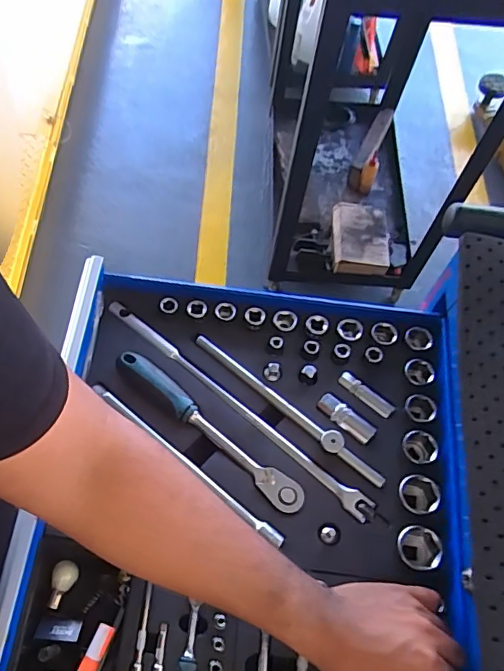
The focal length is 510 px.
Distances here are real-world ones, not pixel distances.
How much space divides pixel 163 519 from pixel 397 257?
1.681 meters

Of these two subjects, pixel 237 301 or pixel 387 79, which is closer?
pixel 237 301

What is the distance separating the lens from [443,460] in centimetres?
51.3

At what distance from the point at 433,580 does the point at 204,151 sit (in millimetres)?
1978

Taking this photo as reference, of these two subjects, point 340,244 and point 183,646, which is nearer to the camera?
point 183,646

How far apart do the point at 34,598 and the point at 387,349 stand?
442mm

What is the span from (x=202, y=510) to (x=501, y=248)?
0.417 metres

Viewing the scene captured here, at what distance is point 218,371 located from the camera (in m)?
0.555

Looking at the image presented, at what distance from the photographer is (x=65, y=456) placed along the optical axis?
0.978ft

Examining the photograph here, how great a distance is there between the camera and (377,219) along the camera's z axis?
1.888 m

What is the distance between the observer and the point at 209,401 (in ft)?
1.739

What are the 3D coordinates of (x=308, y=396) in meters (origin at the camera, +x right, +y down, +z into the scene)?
(0.059, 0.069, 0.551)

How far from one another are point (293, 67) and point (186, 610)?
2.396 m

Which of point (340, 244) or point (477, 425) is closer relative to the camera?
point (477, 425)

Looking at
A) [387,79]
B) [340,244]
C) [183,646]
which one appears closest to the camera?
[183,646]

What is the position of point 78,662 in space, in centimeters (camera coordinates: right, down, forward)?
(-14.9, 28.0, 38.3)

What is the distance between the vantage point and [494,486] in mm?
430

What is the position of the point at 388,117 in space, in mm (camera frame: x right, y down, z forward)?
(535, -844, 2312)

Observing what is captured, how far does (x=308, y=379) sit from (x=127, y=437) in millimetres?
270

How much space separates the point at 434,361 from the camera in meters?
0.581

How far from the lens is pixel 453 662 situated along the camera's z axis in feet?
1.213

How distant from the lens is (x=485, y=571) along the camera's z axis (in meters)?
0.390

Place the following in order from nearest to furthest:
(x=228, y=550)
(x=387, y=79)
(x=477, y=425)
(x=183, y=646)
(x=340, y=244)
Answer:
(x=228, y=550) → (x=183, y=646) → (x=477, y=425) → (x=340, y=244) → (x=387, y=79)
